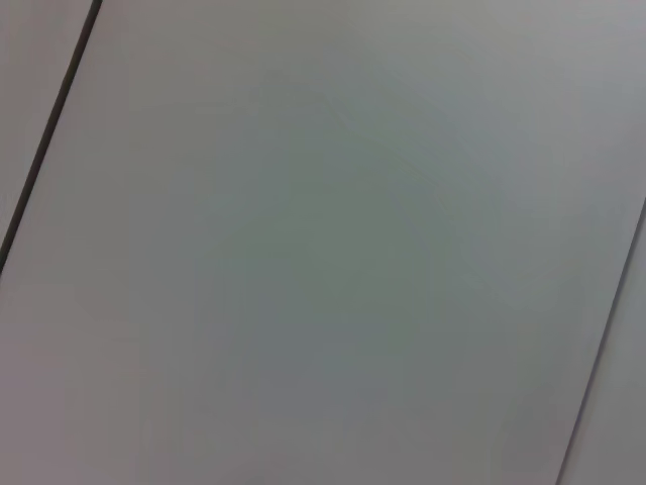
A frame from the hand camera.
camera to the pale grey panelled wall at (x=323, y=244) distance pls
Depth: 14.2in.
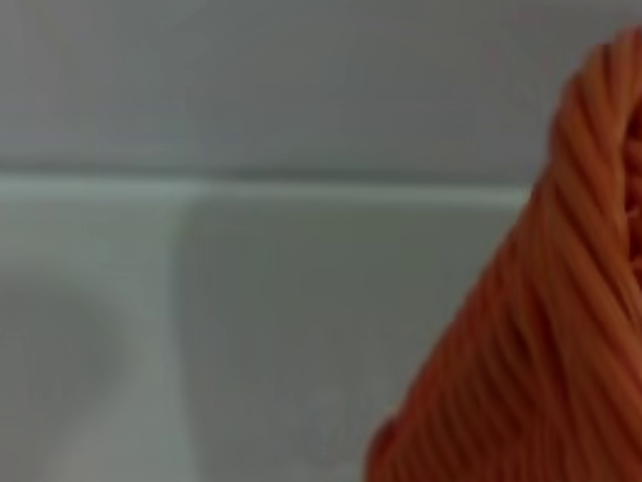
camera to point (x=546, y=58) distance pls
Depth: 13.0in.
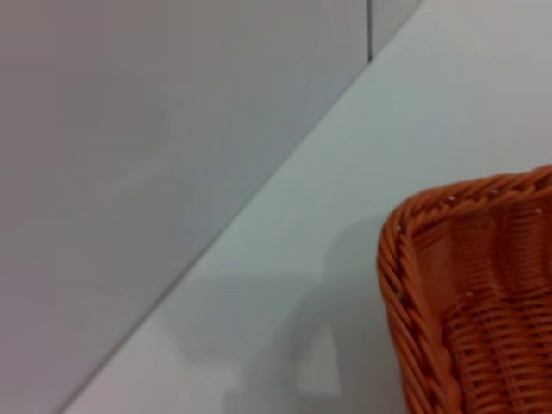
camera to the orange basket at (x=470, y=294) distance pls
Depth: 12.1in.
